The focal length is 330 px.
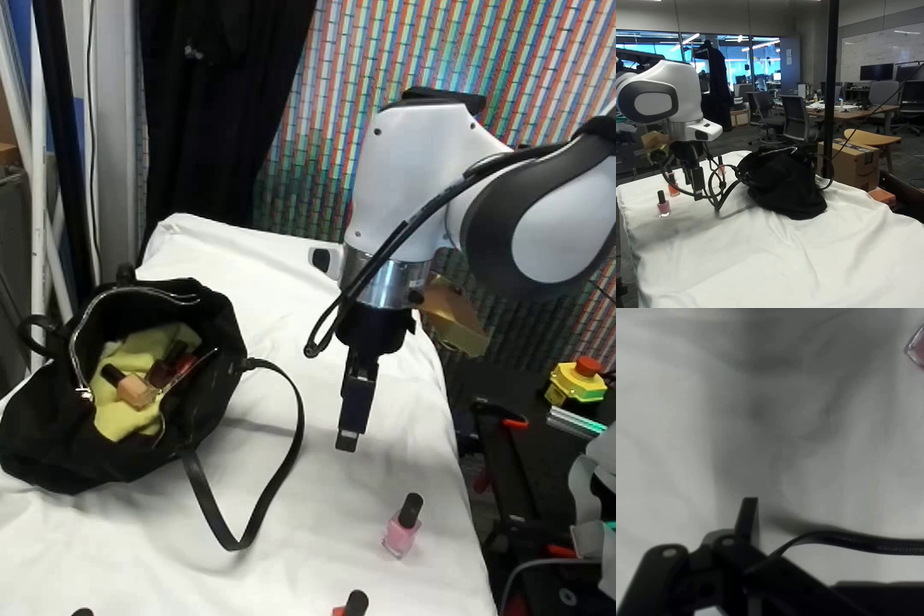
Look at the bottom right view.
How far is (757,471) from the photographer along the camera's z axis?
241mm

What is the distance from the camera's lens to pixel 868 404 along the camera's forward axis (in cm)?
23.2

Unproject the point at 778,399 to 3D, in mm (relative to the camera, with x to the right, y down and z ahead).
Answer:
(6, -43, 227)

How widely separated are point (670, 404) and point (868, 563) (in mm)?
200

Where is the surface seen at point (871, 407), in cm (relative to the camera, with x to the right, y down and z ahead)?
(7.3, -3.9, 23.3)

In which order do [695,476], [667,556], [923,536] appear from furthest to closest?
[923,536], [695,476], [667,556]

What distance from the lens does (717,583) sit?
0.376ft

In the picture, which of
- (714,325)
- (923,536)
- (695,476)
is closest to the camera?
(714,325)

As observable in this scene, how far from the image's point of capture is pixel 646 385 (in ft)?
0.715

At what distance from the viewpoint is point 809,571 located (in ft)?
0.884

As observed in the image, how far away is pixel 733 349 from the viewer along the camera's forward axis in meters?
0.215

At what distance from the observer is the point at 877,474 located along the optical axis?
0.249 m

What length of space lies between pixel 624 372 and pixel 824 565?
20.6cm

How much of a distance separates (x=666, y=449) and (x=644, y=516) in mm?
54

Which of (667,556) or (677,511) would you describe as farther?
(677,511)

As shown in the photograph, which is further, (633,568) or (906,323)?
(633,568)

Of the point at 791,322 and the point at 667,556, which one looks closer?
the point at 667,556

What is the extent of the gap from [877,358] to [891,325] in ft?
0.074

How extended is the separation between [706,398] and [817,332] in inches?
3.37

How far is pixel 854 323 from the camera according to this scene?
0.216m

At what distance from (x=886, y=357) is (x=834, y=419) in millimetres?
54

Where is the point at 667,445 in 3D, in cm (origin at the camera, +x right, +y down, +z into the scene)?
(-7.1, -1.1, 23.1)

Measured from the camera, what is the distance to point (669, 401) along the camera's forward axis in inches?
8.73
